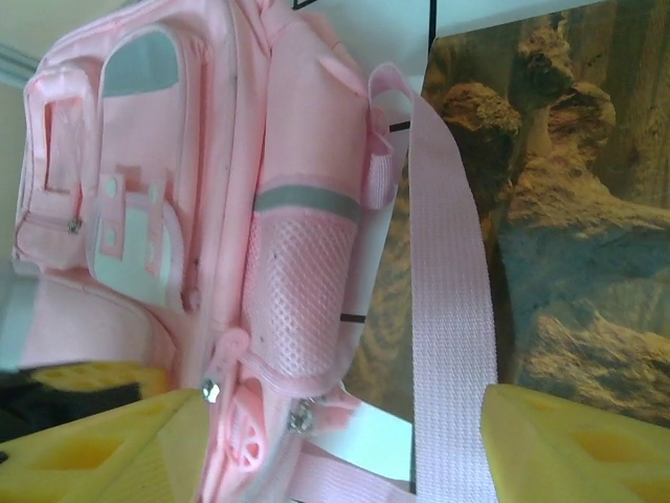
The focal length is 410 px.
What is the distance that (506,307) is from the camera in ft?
0.461

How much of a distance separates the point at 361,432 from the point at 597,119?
6.59 inches

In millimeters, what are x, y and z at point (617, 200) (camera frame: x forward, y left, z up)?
(127, -88, 17)

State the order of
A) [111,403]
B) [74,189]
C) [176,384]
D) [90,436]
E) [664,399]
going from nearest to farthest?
[90,436] < [664,399] < [111,403] < [176,384] < [74,189]

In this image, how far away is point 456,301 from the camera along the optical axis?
0.132 m

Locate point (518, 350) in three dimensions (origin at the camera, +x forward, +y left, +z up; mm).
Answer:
(135, -60, -31)

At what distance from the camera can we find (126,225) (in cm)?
25.7

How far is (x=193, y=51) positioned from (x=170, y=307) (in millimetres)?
141

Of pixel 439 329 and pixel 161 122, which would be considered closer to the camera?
pixel 439 329

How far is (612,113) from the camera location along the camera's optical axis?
0.438 ft

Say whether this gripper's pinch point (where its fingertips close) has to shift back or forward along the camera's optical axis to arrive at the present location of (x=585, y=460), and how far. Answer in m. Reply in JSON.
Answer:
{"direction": "back", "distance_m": 0.033}

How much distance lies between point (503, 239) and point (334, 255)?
0.069 meters

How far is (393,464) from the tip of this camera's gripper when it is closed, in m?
0.122

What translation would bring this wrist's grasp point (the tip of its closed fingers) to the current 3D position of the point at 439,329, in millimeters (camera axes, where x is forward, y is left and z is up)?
(38, -31, 11)

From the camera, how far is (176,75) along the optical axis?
0.227m

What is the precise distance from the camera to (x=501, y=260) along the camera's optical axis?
5.71 inches

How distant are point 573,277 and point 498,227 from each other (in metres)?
0.030

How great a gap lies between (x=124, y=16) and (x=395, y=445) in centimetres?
32.2

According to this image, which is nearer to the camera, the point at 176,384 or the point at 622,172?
the point at 622,172

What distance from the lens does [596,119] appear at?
136 mm

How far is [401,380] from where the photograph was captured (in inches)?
6.07

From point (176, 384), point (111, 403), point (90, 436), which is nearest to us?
point (90, 436)

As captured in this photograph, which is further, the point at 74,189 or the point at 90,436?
the point at 74,189

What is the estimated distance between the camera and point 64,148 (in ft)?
1.054

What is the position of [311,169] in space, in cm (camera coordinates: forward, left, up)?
(17.6, 1.0, 3.7)

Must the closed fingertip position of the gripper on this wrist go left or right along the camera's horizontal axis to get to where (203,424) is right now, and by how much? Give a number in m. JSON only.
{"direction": "left", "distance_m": 0.031}

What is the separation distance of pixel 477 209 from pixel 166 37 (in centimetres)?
19.6
